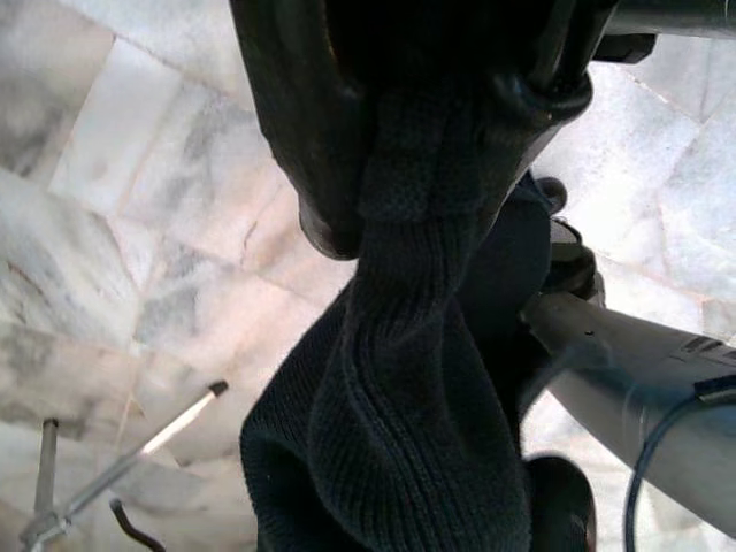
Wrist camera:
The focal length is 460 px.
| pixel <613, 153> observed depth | 0.72 m |
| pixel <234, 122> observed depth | 0.73 m |
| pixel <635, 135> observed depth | 0.71 m |
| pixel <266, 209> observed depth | 0.78 m |
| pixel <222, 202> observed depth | 0.78 m |
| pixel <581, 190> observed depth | 0.74 m |
